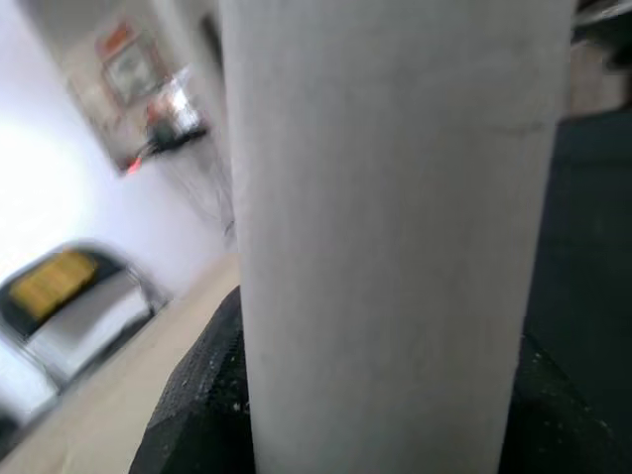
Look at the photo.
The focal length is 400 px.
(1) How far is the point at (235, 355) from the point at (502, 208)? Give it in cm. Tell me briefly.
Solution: About 4.7 centimetres apart.
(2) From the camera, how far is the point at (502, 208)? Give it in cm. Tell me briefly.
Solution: Roughly 5.9 centimetres.
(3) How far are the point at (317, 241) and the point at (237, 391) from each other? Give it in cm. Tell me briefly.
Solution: It comes to 2.6 centimetres.
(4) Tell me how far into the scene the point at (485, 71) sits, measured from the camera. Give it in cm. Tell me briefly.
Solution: 5.2 centimetres.
